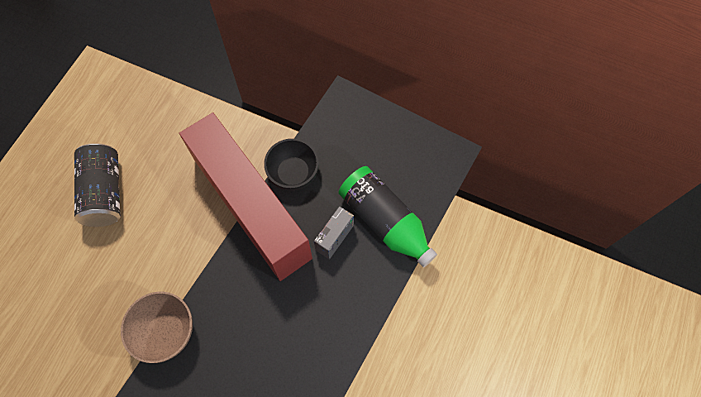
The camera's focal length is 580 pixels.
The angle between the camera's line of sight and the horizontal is 68°.
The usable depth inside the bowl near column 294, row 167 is 3 centimeters.
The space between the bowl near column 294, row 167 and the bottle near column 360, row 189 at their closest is 5 centimeters.
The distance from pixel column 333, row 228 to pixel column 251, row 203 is 13 centimeters.
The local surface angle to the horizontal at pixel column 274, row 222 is 0°.
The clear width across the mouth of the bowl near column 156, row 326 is 10 centimeters.
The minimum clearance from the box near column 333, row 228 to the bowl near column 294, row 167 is 7 centimeters.
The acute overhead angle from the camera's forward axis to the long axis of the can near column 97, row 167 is 11°.
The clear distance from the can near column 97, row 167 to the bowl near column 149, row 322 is 14 centimeters.
